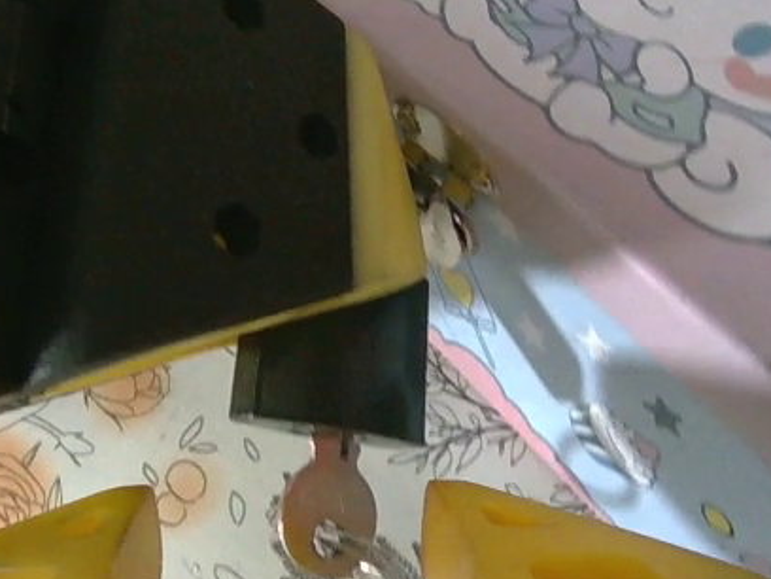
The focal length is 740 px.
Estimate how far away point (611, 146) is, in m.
0.102
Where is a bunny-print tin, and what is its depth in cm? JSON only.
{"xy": [656, 33], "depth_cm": 11.2}
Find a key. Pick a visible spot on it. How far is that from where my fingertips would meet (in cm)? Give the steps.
Where the fingertips would meet: at (292, 521), depth ≈ 9.3 cm
Key: at (327, 521), depth ≈ 10.4 cm
Ahead = object depth − fingertip depth = 10.4 − 9.3 = 1.1 cm
Right of the fingertips ≈ 0.5 cm
Down from the fingertips ≈ 0.4 cm
Distance = √(ahead² + right² + down²) = √(1.1² + 0.5² + 0.4²) = 1.3 cm
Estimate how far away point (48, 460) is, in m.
0.156
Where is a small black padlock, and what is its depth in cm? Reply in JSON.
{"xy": [327, 360], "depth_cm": 10.4}
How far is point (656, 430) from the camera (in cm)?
11.2
